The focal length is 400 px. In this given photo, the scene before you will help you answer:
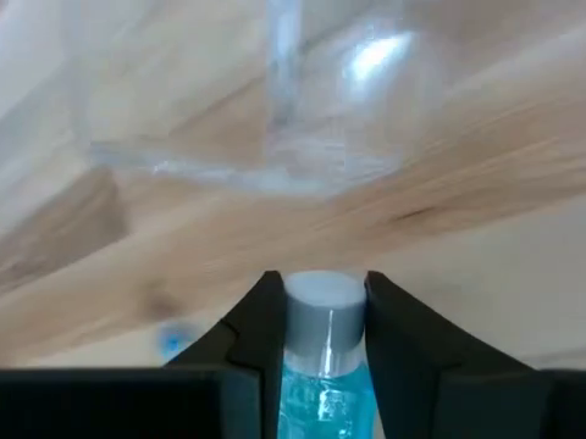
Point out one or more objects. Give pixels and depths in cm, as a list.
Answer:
- blue tube (320, 365): 9.1 cm

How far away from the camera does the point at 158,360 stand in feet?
0.646

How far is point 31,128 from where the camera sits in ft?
0.680

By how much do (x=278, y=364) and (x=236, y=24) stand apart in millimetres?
125

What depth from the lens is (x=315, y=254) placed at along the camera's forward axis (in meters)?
0.152

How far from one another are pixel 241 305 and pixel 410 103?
8.8cm

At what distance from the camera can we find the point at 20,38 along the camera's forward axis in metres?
0.200

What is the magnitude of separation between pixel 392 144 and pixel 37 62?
0.601 feet

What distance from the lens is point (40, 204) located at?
0.214 m

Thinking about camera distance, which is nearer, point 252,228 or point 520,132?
point 520,132

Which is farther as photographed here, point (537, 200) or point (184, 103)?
point (184, 103)

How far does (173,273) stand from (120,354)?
0.064 metres

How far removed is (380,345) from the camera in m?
0.084

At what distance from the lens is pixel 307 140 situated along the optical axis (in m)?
0.146

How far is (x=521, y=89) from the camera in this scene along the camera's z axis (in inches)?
4.58

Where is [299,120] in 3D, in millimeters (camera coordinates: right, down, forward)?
(2, -37, 146)

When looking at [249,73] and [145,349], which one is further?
[145,349]

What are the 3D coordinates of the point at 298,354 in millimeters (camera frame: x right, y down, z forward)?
(1, 31, 92)
